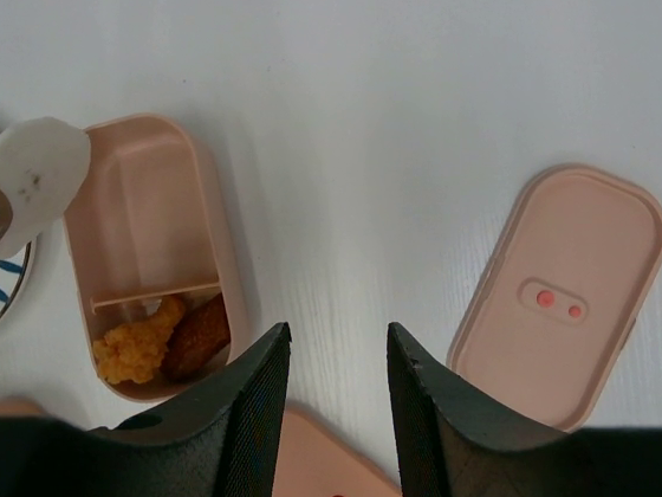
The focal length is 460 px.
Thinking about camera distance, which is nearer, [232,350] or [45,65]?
[232,350]

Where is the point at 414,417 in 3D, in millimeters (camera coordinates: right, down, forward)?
(17, 34, 91)

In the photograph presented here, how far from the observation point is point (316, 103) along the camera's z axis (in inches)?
13.24

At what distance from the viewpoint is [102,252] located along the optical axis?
344mm

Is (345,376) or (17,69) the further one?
(17,69)

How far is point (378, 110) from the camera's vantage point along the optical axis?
33.0cm

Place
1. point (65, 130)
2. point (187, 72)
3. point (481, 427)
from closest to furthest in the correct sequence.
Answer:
1. point (481, 427)
2. point (65, 130)
3. point (187, 72)

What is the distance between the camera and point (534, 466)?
0.042 metres

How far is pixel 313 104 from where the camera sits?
337mm

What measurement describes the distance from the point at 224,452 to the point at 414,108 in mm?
299

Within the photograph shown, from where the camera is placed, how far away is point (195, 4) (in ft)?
1.149

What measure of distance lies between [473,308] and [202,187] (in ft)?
0.656

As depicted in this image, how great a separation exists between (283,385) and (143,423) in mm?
64

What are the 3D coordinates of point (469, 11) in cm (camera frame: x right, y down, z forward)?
(9.7, -16.5, 32.2)

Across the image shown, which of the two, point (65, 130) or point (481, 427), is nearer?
point (481, 427)

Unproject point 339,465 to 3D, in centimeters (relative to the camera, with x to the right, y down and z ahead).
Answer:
(0.6, 15.4, 32.3)

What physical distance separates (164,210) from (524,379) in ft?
0.934

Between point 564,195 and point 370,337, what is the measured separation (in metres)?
0.165

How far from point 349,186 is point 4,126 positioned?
27.5 centimetres

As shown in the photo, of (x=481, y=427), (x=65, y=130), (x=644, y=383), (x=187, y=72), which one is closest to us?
(x=481, y=427)

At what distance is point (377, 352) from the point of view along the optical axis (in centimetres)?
32.8

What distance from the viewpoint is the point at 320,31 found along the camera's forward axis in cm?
33.7

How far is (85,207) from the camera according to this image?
0.337 m
